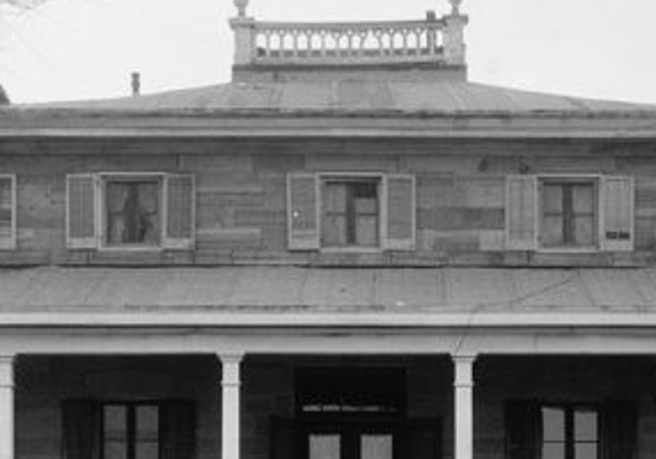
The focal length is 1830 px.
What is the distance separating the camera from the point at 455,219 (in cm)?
2327

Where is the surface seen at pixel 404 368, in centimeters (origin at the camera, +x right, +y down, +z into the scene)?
(96, 174, 2287)

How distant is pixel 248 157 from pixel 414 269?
2545 millimetres

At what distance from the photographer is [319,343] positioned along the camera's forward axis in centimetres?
2050

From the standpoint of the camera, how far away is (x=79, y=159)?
923 inches

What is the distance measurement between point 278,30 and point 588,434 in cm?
782

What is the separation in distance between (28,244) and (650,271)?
25.9 ft

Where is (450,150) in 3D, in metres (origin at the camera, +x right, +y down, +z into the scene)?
(1.56, -1.00, 23.28)

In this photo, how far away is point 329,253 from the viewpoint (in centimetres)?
2326

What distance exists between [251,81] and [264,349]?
705cm

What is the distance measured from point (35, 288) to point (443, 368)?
5128mm

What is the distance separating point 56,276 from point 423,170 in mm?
4818

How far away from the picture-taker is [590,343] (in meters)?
20.5

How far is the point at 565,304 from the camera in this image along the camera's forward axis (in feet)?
68.8

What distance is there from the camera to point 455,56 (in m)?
27.0

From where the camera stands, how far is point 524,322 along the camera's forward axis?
2027 centimetres

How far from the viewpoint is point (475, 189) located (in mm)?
23334

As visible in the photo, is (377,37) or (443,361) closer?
(443,361)

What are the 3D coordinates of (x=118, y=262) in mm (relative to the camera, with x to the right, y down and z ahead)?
(-2669, 424, 23293)
